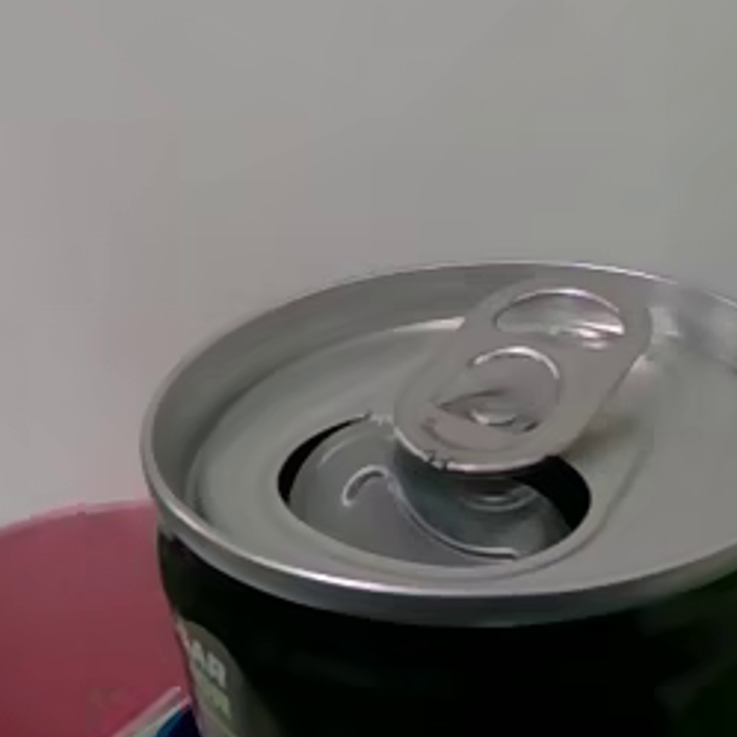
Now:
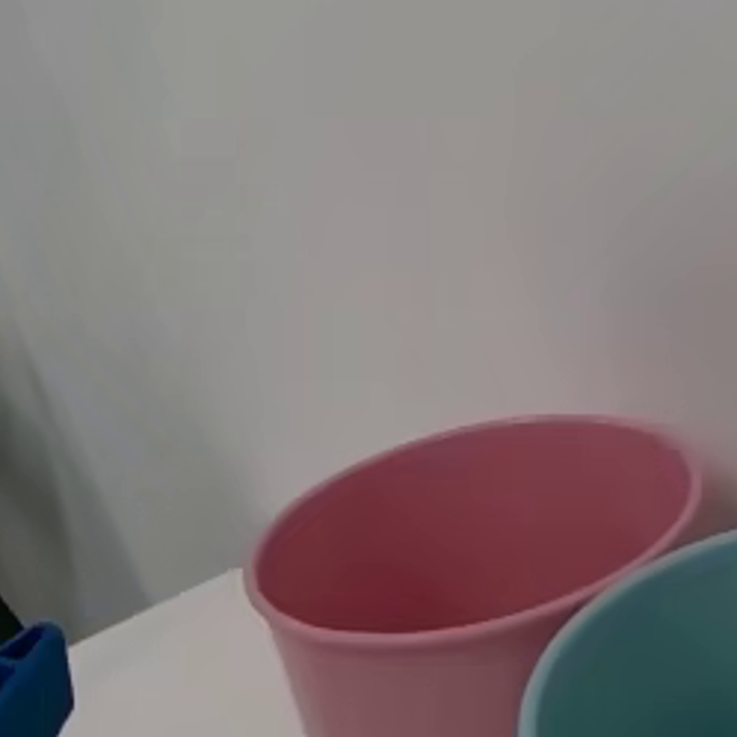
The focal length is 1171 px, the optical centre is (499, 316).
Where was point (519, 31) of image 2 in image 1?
[12, 71]
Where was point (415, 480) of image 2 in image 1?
out of view
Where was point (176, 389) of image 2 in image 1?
out of view
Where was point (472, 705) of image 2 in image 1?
out of view
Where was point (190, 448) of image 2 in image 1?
out of view
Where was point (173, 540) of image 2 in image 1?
out of view
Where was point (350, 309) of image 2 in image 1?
out of view
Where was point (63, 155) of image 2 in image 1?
out of view
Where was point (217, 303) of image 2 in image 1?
out of view
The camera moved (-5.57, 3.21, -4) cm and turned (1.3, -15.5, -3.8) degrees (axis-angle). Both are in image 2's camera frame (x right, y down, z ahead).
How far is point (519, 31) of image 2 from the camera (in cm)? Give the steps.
Match in image 1: (12, 71)
Lens distortion: small
Without the rotation = (12, 71) rotated by (-1.3, 15.5, 3.8) degrees = (369, 95)
Parallax in x = 369 - 519 = -150 px
Pixels from centre = 369 - 499 = -130 px
Depth = (focal length × move right - pixels from centre × move ahead) / parallax = (1171 × (-5.57) - (-130) × (-4)) / (-150) = (-6522.47 - 520) / (-150) = -7042.47 / (-150) = 46.9 cm
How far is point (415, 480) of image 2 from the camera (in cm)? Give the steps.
Match in image 1: out of view, so can't triangulate
Depth by eye ≈ 49.3 cm
